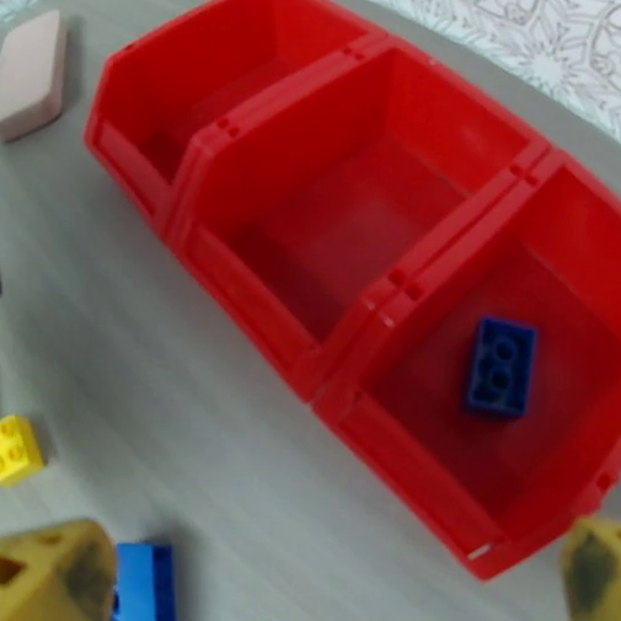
**Question:** Copying the photo's arrangement of the yellow lego at 9,446 and the blue lego at 501,371 onto a shelf, which side would the blue lego at 501,371 occupy, left or right?
A: right B: left
**Answer:** A

**Question:** If the image is rotated 180 degrees, which side of the yellow lego at 9,446 does the blue lego at 501,371 end up on: right or left?
A: left B: right
**Answer:** A

**Question:** Which side edge of the image is the pink block at 26,91 not close to, left or right?
A: left B: right
**Answer:** B

